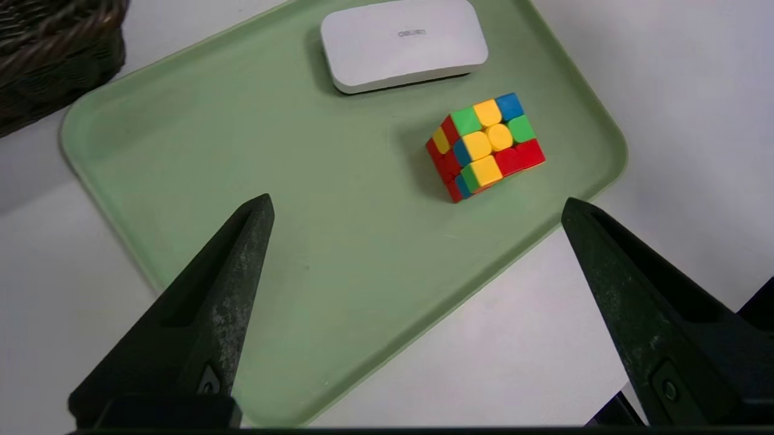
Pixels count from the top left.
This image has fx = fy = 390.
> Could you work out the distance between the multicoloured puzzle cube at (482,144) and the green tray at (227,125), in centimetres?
18.6cm
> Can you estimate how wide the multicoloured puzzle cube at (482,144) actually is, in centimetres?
7.5cm
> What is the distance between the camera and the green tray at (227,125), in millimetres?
288mm
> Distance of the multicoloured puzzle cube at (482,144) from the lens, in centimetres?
26.5cm
